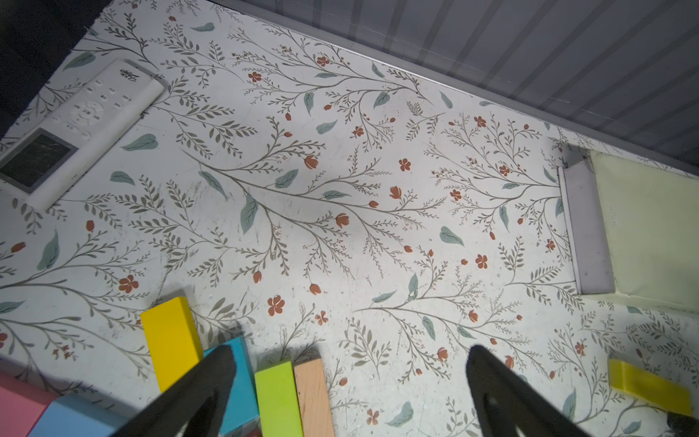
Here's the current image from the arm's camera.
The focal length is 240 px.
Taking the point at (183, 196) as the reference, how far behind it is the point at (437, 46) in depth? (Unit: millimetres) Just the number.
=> 122
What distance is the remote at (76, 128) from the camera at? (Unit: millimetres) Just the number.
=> 229
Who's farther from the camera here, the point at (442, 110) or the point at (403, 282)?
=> point at (442, 110)
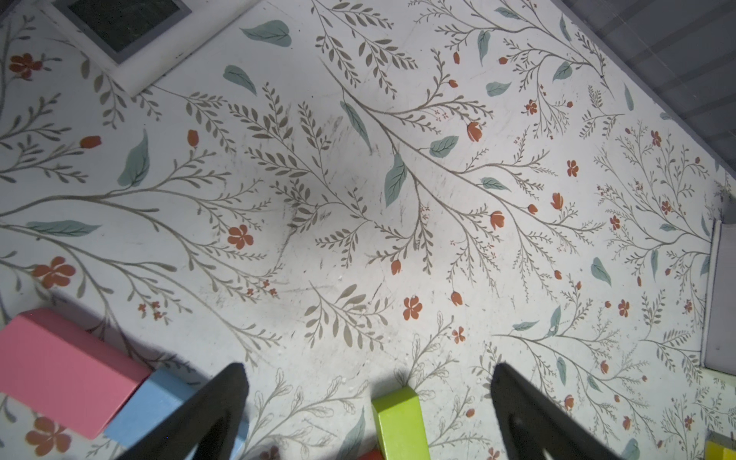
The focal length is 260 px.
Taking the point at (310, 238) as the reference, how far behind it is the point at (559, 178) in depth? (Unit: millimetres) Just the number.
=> 74
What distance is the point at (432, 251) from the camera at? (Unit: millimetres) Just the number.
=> 202
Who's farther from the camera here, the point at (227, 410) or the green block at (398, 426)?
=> green block at (398, 426)
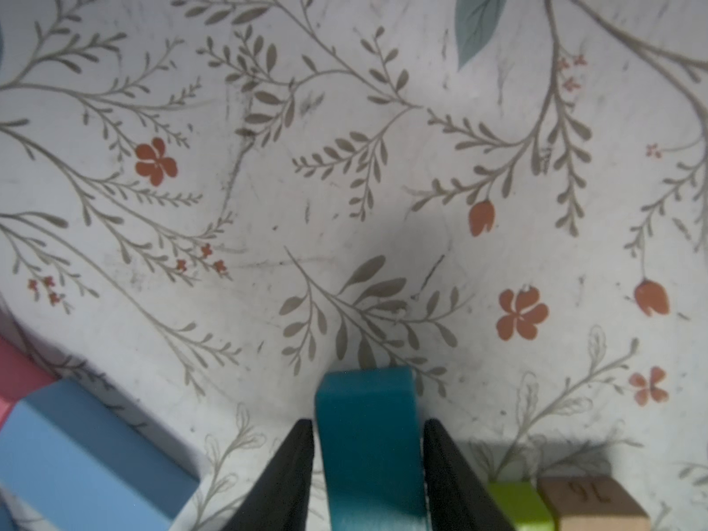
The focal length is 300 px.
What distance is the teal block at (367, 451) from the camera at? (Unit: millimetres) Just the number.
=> 84
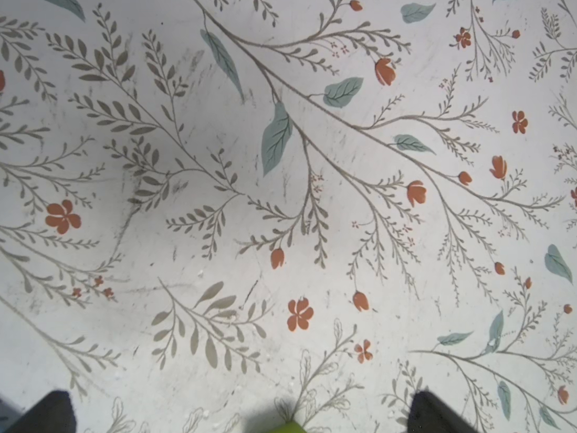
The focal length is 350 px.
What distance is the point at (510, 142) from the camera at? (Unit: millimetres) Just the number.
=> 275
